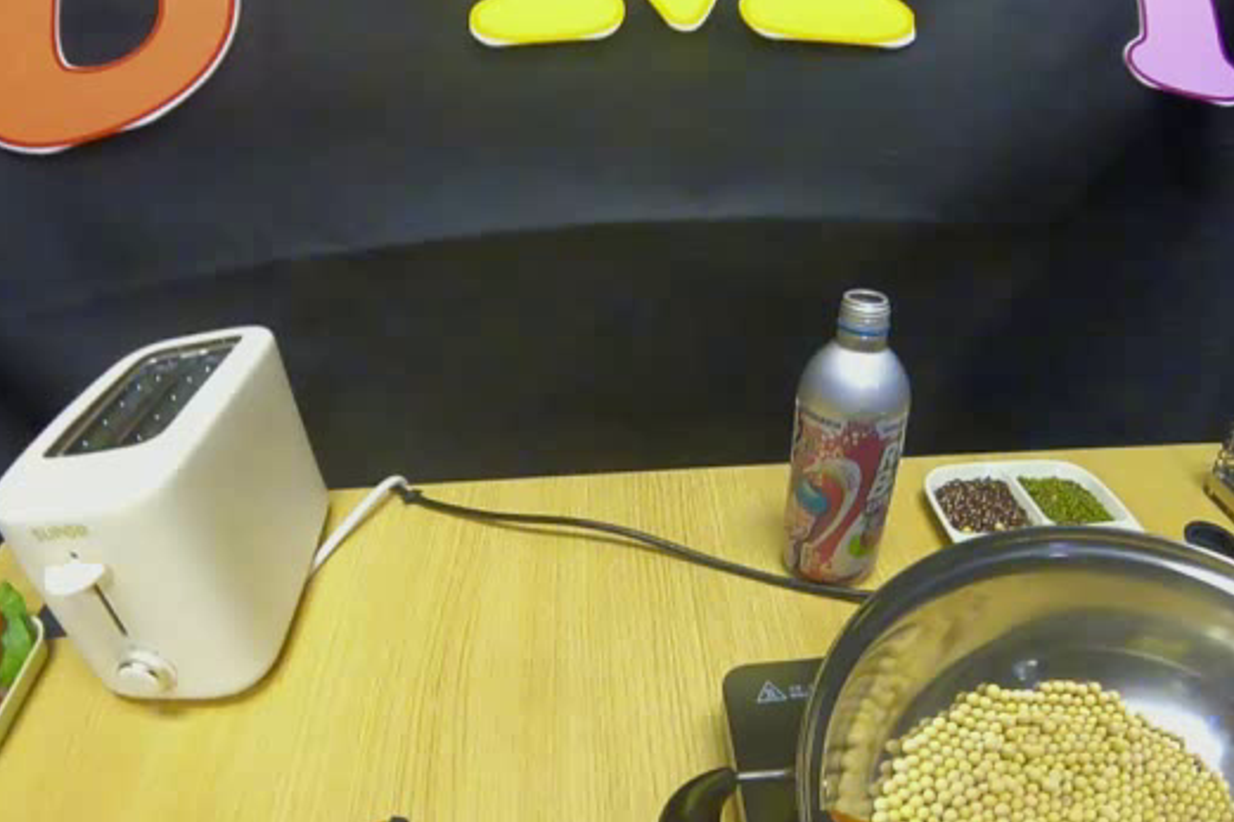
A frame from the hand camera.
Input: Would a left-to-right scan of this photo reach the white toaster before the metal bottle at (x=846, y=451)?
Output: Yes.
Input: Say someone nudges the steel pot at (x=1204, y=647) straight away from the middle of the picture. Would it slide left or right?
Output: Right.
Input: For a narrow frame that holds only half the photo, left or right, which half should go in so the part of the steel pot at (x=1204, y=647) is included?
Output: Right.
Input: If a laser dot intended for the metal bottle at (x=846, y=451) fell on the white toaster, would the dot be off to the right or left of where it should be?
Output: Left.
